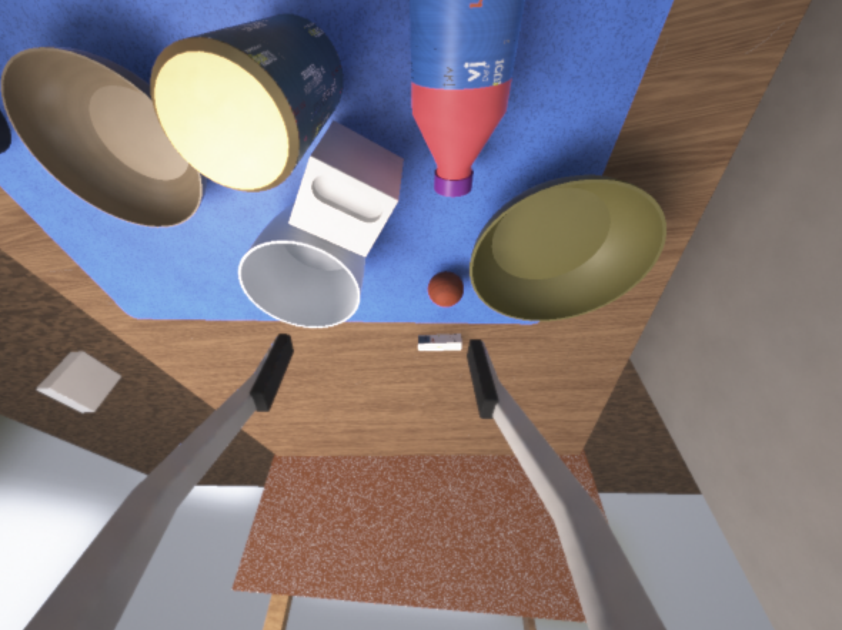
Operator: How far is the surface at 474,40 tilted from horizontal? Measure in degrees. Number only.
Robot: 6
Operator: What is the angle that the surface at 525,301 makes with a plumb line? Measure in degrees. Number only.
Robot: 31
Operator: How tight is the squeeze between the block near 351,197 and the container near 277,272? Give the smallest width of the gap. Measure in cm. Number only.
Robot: 0.4
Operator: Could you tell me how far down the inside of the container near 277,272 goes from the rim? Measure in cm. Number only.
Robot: 7.7
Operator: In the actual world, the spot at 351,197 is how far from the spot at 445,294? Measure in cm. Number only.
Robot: 14.9
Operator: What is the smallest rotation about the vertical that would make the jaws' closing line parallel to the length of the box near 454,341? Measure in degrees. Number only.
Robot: 9
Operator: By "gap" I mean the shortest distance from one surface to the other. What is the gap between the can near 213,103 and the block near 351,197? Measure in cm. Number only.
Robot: 0.4
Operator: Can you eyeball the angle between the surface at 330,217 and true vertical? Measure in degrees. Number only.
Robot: 89
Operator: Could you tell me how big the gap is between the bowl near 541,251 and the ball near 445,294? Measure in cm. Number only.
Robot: 1.9
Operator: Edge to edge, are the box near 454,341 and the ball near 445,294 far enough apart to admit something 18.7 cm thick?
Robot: No.
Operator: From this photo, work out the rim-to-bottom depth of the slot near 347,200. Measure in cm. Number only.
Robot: 0.7
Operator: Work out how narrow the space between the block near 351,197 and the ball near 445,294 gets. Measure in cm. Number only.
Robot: 9.2
